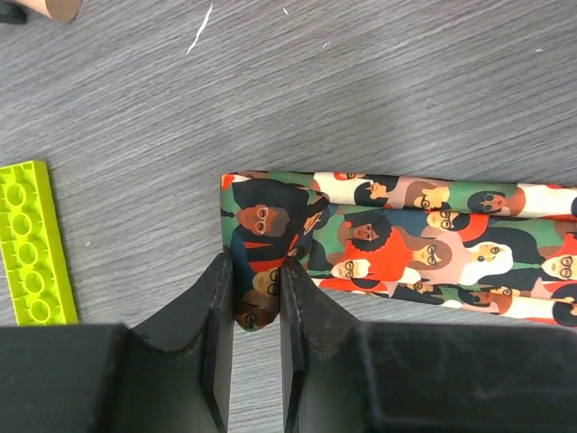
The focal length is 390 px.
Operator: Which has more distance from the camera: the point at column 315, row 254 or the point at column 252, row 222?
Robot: The point at column 315, row 254
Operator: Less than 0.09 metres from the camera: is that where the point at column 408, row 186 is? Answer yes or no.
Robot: No
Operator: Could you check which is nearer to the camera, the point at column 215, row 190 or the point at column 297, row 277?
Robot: The point at column 297, row 277
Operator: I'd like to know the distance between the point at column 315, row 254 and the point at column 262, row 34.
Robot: About 0.106 metres
